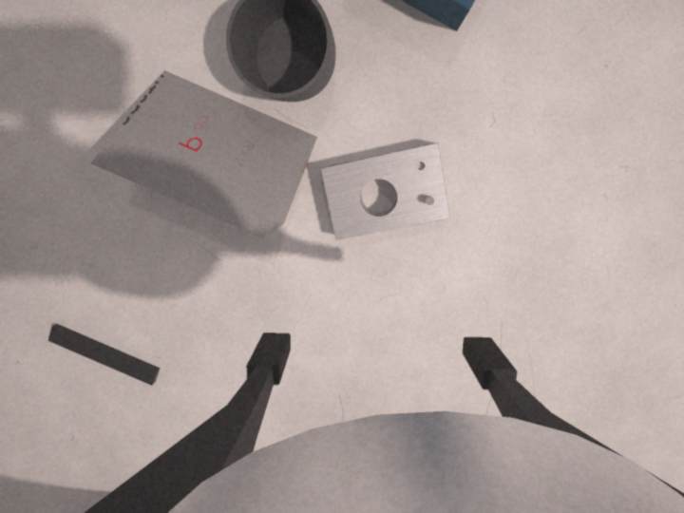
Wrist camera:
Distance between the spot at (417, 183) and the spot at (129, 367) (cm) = 21.5
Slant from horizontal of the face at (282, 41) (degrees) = 0
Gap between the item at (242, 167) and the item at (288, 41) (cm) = 1.1
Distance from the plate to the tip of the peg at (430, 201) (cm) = 0.6
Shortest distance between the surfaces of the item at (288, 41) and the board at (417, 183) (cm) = 3.5
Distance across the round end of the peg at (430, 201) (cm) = 0.4
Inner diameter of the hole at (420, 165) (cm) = 0.4
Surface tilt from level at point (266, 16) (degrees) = 85
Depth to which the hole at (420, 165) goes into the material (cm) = 0.4
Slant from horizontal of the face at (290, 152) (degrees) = 39
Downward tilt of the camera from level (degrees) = 75
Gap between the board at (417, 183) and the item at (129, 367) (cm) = 14.9
